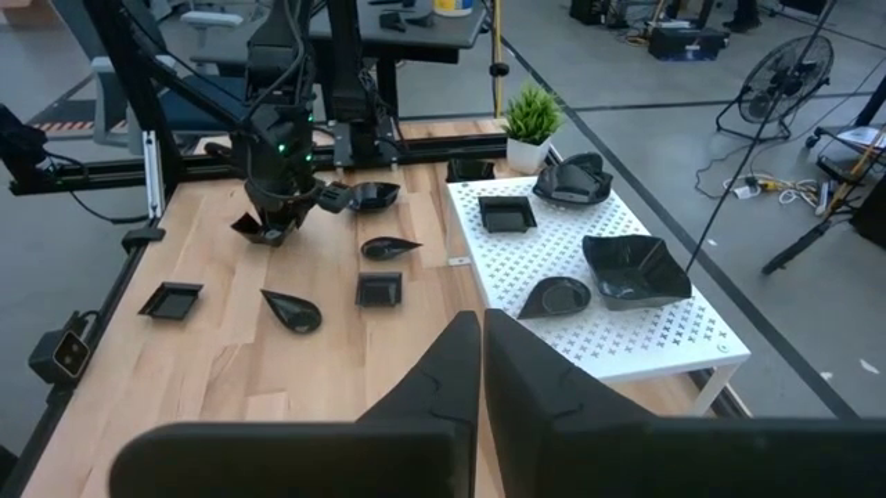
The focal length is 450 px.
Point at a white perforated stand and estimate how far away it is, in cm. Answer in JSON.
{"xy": [634, 345], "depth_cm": 40.6}
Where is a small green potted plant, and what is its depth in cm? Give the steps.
Pixel: (533, 109)
Edges: (509, 165), (544, 92)
Span in pixels = sqrt((544 - 509)^2 + (165 - 92)^2) = 81 px
Real span: about 14.8 cm
Depth = focal length * real span / span in pixels = 450 * 14.8 / 81 = 82.2 cm
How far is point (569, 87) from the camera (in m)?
3.520
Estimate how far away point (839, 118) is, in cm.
311.6
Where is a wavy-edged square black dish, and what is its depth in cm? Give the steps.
Pixel: (641, 281)
Edges: (593, 273), (684, 273)
Span in pixels = 684 - 593 = 91 px
Real span: about 8.3 cm
Depth = focal length * real span / span in pixels = 450 * 8.3 / 91 = 41.0 cm
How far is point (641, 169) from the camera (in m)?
2.629
